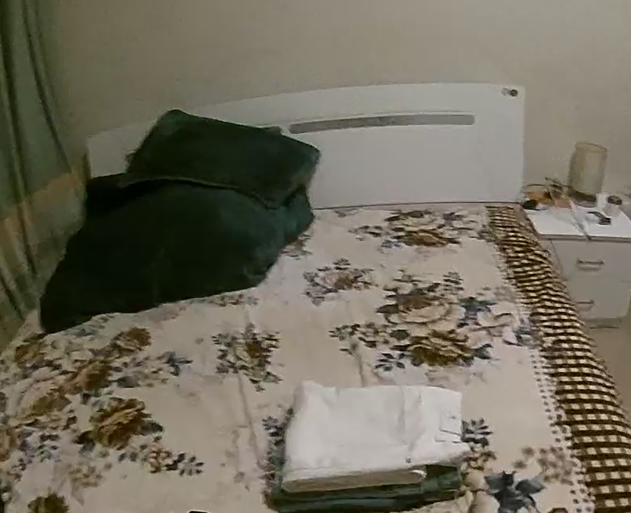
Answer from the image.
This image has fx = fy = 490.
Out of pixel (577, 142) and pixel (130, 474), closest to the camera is pixel (130, 474).
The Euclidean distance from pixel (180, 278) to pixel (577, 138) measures 1.6 m.
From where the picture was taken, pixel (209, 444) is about 0.9 m away.
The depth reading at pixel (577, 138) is 1.7 m.
